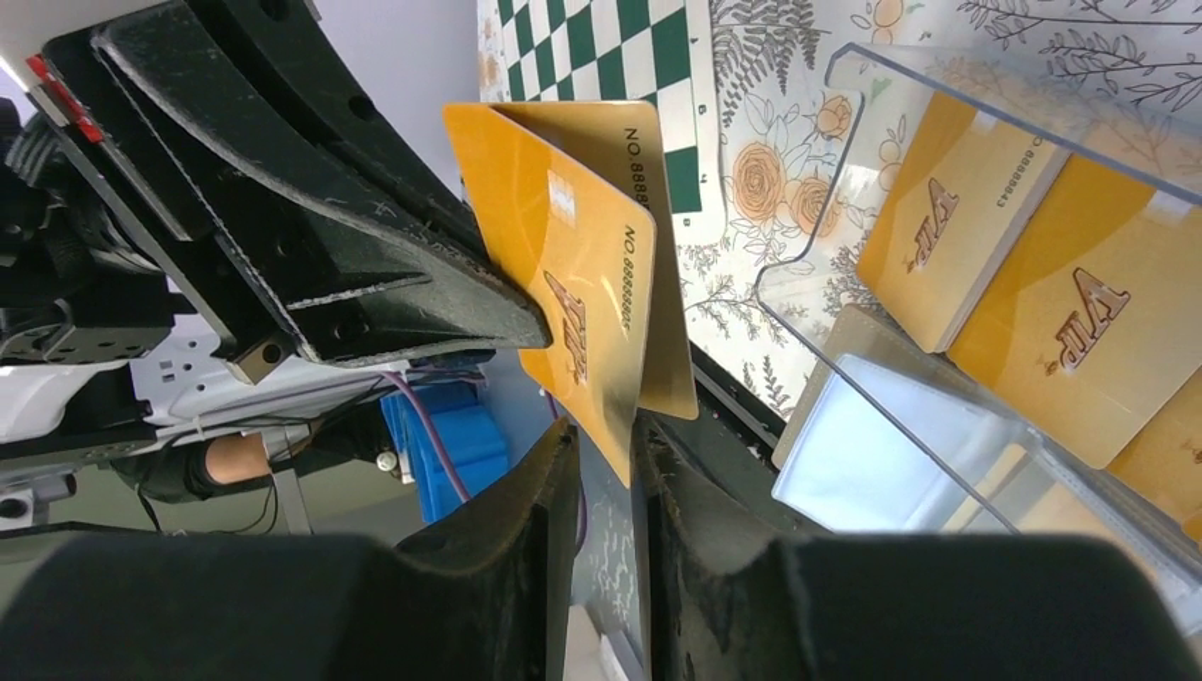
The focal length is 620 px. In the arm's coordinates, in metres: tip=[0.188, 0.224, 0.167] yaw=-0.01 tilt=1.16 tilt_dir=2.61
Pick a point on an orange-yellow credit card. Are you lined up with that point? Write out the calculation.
Orange-yellow credit card: at (573, 244)
Where the gripper would land, going straight down: (611, 421)
Offset right in the picture ≈ -0.002 m
Offset up in the picture ≈ 0.044 m
Picture right, in the arm's axes = (cos(yaw), sin(yaw)) = (cos(-0.01), sin(-0.01)) = (1.000, -0.010)
Picture up, in the arm's axes = (-sin(yaw), cos(yaw)) = (0.010, 1.000)
Move = offset right * picture right + offset up * picture up = -0.002 * (1.000, -0.010) + 0.044 * (0.010, 1.000) = (-0.002, 0.044) m
New position = tip + move = (0.188, 0.224) + (-0.002, 0.044) = (0.186, 0.268) m
Length of the move = sqrt((-0.002)^2 + 0.044^2) = 0.044 m
Lined up (within 0.02 m)? 0.044 >= 0.02, so no
